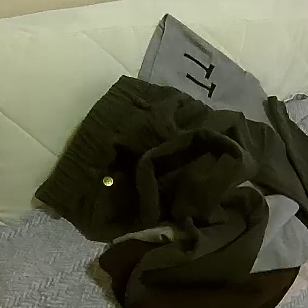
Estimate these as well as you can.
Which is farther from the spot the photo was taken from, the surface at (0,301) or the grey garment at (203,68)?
the grey garment at (203,68)
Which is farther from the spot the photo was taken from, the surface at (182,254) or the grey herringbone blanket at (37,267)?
the grey herringbone blanket at (37,267)
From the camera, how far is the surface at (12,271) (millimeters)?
497mm
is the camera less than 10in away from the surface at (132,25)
nope
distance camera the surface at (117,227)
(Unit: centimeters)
53.5cm
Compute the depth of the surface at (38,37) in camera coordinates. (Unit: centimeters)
50.8cm
